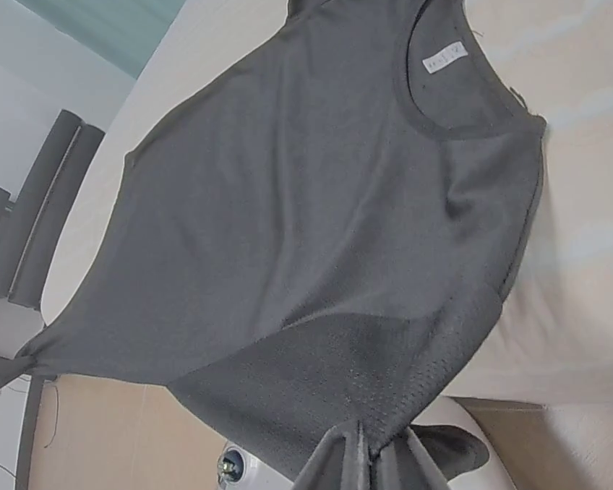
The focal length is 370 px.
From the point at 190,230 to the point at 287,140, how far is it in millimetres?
144

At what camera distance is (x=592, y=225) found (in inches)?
5.77

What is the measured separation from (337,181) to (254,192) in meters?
0.099

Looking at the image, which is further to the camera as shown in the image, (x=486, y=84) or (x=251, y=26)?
(x=251, y=26)

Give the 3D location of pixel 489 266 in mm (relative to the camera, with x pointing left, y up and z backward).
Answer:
(-85, -10, -161)

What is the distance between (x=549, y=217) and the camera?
0.163m

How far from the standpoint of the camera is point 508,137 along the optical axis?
0.588 feet

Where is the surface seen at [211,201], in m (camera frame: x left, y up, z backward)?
(0.098, 0.043, -0.381)

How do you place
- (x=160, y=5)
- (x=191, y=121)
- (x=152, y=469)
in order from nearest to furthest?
(x=191, y=121) < (x=152, y=469) < (x=160, y=5)

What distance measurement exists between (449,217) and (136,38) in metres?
2.712

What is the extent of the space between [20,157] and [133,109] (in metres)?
1.729

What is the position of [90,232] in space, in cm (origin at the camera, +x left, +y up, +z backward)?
(44.0, 2.3, -71.8)

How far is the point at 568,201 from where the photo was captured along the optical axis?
15.8cm

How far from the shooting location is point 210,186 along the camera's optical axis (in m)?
0.397

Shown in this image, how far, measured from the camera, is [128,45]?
226.4cm

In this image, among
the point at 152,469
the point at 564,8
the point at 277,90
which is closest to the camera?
the point at 564,8

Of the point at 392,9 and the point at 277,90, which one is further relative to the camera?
the point at 277,90

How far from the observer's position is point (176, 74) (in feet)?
2.481

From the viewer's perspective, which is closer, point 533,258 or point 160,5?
point 533,258

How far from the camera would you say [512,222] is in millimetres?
165

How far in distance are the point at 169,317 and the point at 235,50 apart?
42.9 centimetres

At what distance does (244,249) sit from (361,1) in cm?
28.2

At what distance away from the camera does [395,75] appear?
0.859 ft
